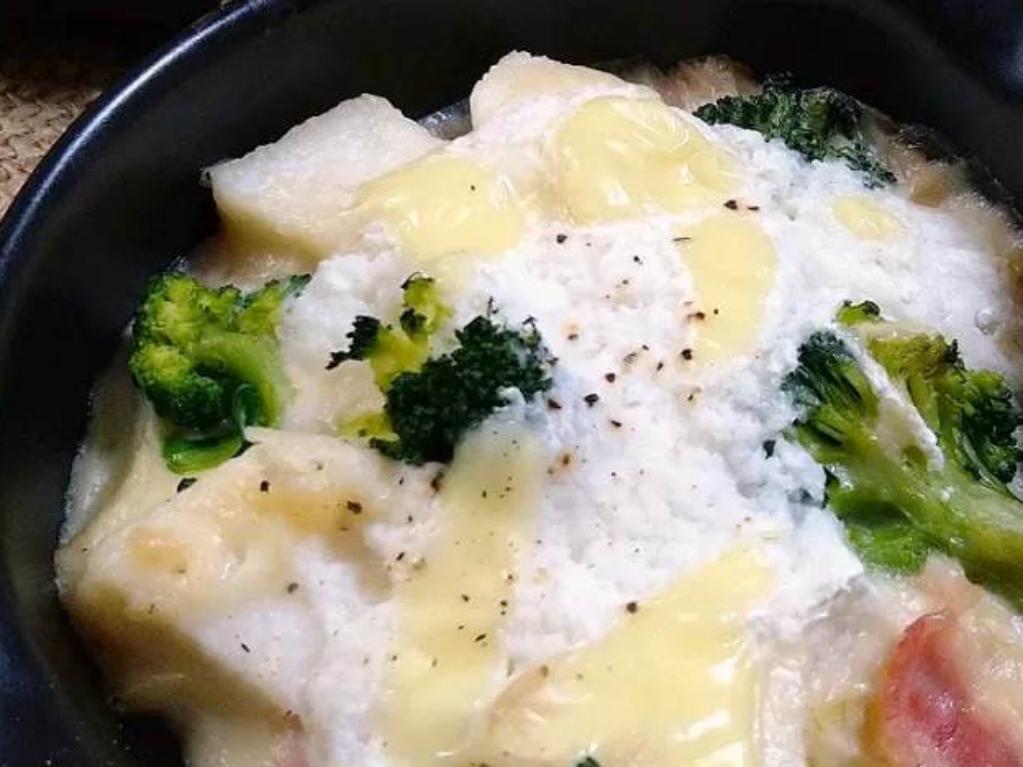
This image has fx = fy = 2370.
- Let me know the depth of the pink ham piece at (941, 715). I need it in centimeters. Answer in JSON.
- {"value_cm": 28.0}
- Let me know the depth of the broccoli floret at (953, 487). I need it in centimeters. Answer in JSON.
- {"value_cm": 29.3}
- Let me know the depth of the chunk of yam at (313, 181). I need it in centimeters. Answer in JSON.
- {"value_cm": 32.3}
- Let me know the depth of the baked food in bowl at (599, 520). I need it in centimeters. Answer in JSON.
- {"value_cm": 28.3}
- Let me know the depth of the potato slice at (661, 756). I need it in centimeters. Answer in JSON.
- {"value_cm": 26.1}
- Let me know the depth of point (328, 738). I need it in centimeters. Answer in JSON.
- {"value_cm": 27.1}
